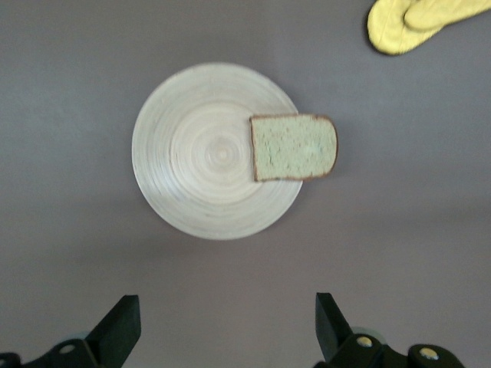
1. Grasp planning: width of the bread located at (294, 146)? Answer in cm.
13.8 cm
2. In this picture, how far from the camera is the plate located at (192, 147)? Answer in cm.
53.5 cm
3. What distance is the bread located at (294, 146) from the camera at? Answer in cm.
49.1 cm
